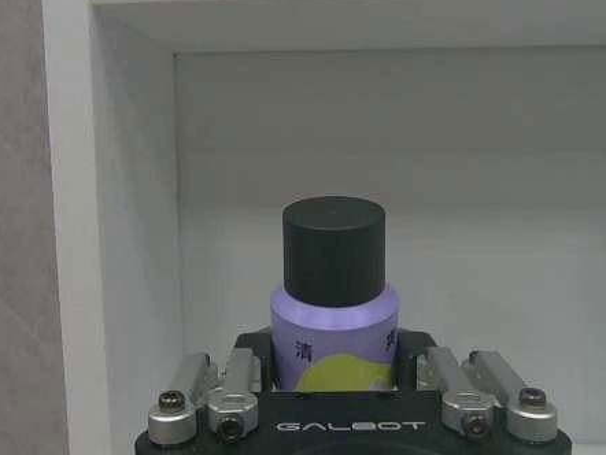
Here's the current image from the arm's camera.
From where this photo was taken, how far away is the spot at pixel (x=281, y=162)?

Around 26.8 centimetres.

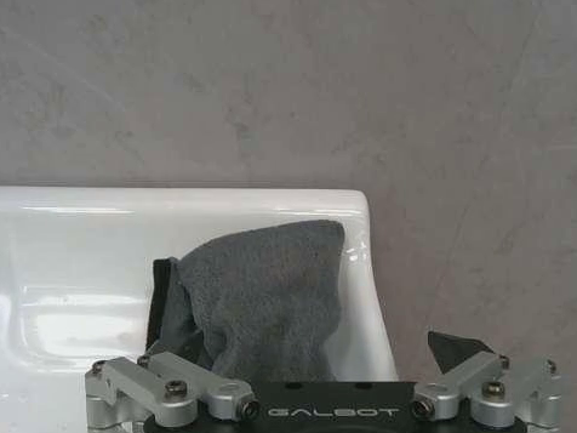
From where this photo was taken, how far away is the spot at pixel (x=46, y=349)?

Around 25.1 centimetres.

